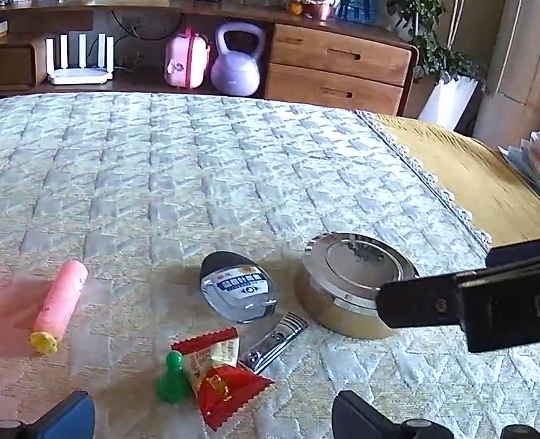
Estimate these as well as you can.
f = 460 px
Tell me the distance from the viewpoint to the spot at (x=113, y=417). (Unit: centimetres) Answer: 18.3 cm
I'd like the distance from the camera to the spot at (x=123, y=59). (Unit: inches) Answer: 69.3 in
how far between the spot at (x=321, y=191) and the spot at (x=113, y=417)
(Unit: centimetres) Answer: 27.0 cm
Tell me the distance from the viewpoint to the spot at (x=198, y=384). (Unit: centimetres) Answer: 19.1 cm
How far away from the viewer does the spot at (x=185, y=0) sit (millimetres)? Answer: 1622 mm
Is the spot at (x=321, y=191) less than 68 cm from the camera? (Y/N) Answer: Y
